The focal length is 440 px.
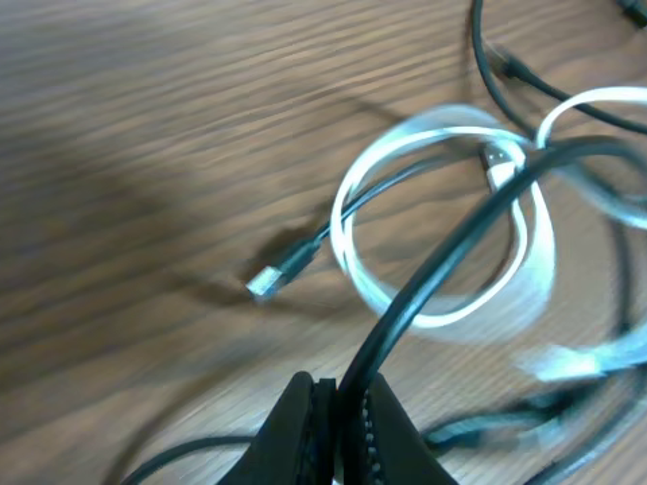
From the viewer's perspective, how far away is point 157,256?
0.175 metres

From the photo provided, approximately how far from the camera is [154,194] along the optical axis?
181 mm

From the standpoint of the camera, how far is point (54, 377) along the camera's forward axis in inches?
6.15

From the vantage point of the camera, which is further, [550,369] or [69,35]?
[550,369]

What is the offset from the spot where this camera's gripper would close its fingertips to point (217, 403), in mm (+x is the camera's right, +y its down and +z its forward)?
(-43, 28, 72)

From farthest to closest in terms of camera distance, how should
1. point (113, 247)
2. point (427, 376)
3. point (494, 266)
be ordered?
point (494, 266) > point (427, 376) > point (113, 247)

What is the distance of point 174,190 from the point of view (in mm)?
183

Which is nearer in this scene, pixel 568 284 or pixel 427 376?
pixel 427 376

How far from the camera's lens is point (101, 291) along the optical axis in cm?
16.7

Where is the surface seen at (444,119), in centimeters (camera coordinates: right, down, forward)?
(6.4, -6.5, 23.0)

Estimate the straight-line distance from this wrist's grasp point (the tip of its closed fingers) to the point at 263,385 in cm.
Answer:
8.6

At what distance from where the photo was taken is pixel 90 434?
0.508 feet

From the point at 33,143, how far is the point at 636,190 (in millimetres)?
314

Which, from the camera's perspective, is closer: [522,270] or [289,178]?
[289,178]

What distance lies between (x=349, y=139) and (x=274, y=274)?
0.076m

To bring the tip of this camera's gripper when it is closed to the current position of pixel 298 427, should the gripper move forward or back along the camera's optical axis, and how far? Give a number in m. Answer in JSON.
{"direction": "back", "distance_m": 0.026}

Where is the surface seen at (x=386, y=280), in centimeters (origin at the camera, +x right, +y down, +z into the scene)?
(2.9, 1.7, 19.8)

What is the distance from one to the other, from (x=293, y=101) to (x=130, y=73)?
2.82 inches

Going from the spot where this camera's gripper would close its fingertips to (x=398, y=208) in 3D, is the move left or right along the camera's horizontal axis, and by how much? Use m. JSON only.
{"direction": "right", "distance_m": 0.033}

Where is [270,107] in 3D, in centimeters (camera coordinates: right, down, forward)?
(-2.5, -6.3, 20.4)

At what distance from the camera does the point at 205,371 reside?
170 millimetres

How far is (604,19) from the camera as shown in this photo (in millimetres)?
288

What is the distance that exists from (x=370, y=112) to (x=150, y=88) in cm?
10.2

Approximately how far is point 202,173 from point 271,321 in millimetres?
69

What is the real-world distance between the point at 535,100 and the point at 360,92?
0.111 meters

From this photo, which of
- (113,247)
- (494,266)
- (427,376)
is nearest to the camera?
(113,247)

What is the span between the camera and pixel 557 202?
23.7 cm
